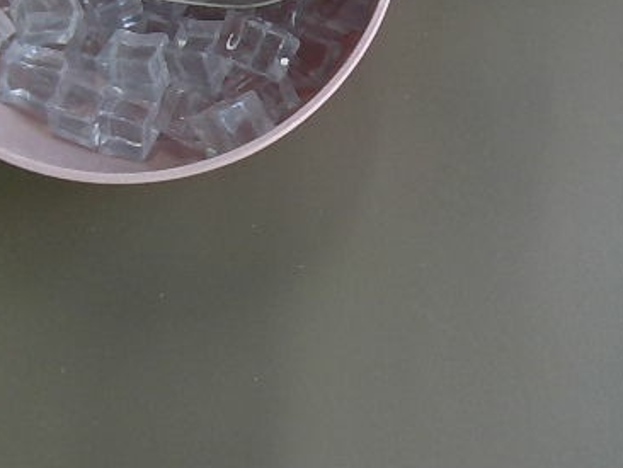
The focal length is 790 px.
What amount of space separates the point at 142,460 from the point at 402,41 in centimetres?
22.9

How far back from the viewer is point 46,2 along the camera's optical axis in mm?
328

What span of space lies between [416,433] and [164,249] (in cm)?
14.4

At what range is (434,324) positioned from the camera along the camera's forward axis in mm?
367

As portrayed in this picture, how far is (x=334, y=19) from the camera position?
0.314m

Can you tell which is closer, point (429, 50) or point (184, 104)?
point (184, 104)

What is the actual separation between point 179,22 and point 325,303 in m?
0.141

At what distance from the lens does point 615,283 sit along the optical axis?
1.197 ft

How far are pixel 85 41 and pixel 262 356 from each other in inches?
6.20

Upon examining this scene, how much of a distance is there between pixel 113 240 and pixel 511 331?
19.0 centimetres

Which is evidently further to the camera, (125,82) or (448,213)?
(448,213)

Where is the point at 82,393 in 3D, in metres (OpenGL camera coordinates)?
(-0.102, -0.072, -0.371)

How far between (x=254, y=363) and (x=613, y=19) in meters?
0.242

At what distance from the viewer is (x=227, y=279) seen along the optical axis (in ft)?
1.222

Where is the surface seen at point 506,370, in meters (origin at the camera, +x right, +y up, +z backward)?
(0.091, -0.064, -0.364)

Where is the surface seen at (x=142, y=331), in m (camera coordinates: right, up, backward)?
(-0.077, -0.044, -0.372)

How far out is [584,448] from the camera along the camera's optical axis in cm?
36.0

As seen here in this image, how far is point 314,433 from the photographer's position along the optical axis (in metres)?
0.366

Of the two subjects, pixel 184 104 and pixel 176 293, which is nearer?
pixel 184 104

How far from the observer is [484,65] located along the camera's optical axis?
1.232ft

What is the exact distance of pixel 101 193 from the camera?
1.239 ft
